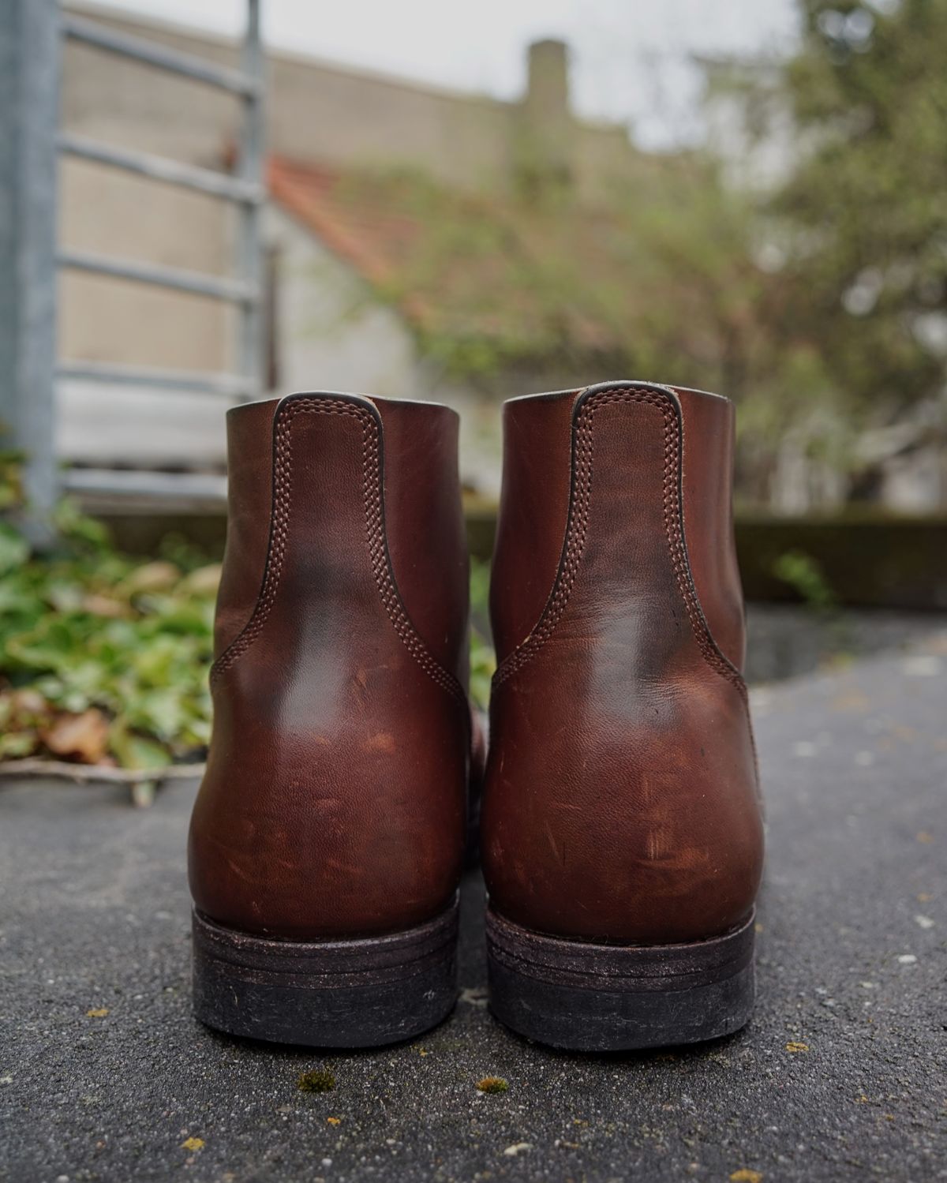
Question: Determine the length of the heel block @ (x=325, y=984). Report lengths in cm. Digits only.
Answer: 6.9

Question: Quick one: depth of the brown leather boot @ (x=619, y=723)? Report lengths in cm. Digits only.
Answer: 42.6

